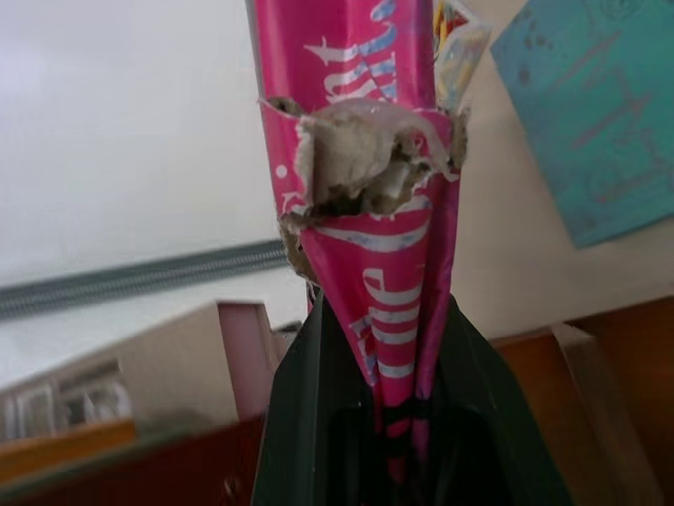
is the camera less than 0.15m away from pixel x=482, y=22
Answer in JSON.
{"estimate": false}
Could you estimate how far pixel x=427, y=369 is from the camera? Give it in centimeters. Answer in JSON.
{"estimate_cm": 6.2}
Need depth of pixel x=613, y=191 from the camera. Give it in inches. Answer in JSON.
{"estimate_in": 9.2}
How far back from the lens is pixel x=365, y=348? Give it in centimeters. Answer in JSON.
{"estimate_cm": 6.2}
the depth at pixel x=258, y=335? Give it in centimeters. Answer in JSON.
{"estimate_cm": 21.3}
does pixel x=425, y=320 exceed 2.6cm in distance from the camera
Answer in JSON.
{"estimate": true}
